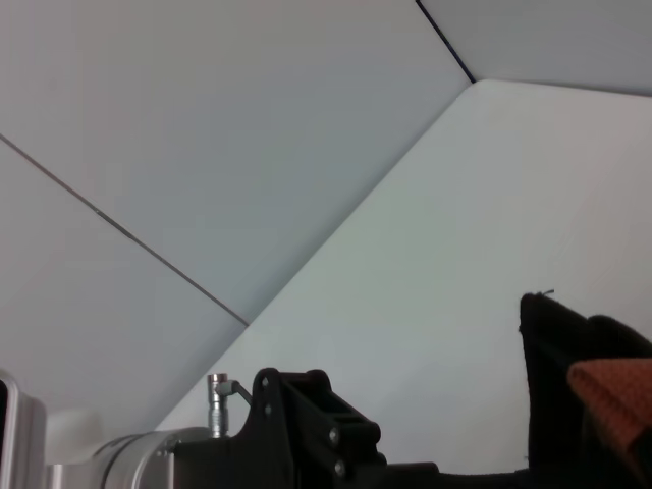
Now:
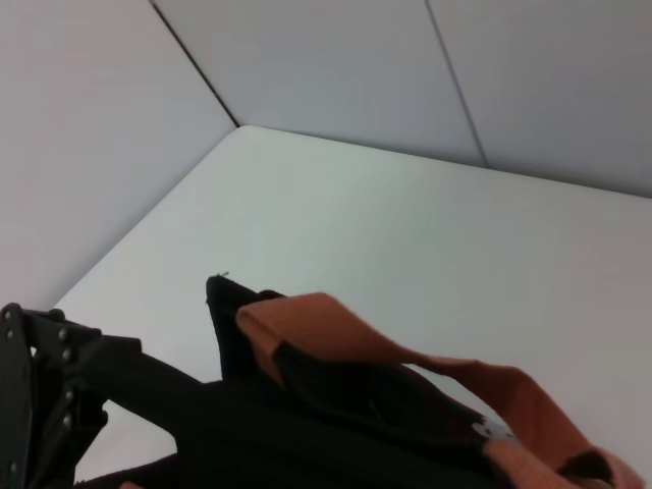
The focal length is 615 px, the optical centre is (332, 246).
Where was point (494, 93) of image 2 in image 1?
out of view
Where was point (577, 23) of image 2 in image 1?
out of view
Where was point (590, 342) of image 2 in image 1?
out of view
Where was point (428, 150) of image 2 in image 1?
out of view
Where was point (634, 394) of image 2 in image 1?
out of view
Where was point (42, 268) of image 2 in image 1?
[278, 237]
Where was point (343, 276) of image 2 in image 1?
[635, 264]
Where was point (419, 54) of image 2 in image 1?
out of view
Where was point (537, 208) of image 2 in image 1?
out of view
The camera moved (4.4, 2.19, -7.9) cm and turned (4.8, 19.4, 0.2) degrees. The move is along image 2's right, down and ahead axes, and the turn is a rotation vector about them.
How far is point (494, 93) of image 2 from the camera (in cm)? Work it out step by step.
Match in image 1: out of view, so can't triangulate
Depth by eye ~ 45.1 cm
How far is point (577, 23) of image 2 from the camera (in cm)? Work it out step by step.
Match in image 1: out of view, so can't triangulate
Depth by eye ~ 35.7 cm
